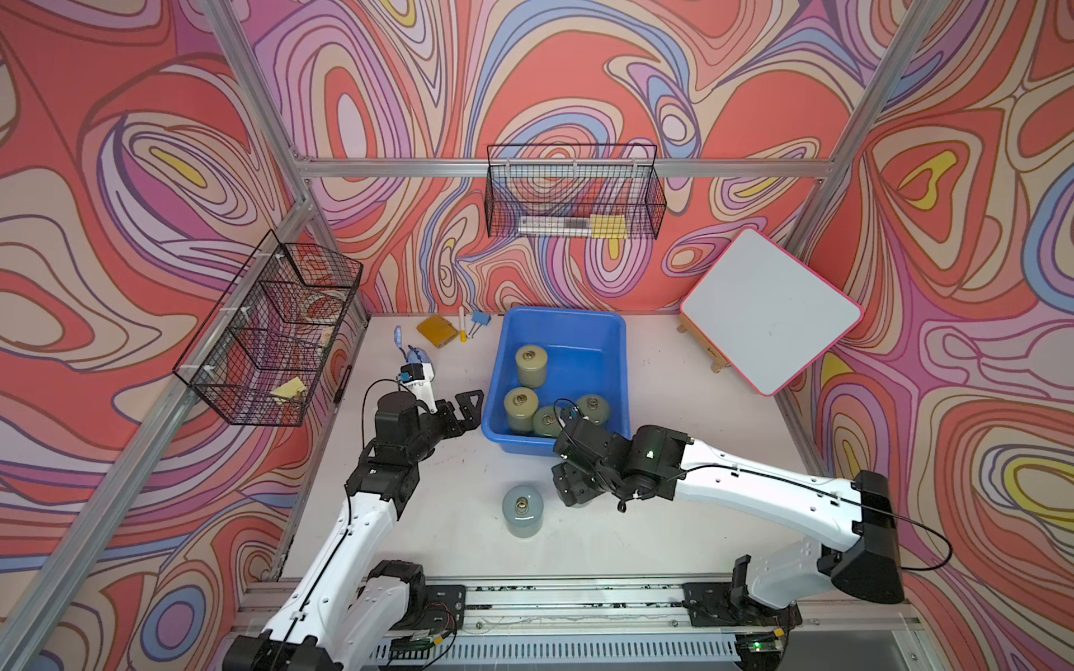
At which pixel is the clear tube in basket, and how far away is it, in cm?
(556, 226), 83.6 cm
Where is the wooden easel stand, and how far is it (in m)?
(687, 324), 1.132 m
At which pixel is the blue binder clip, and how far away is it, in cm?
(479, 319), 120.9 cm
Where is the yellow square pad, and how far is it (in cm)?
(437, 329), 118.0 cm
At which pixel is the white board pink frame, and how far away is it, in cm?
(770, 323), 97.8 cm
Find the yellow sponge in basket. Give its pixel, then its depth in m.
(295, 386), 0.727 m
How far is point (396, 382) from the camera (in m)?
0.681
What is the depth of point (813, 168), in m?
0.914
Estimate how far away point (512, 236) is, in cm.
107.5
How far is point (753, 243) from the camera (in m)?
1.023
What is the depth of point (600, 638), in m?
0.724
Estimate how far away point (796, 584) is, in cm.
54.4
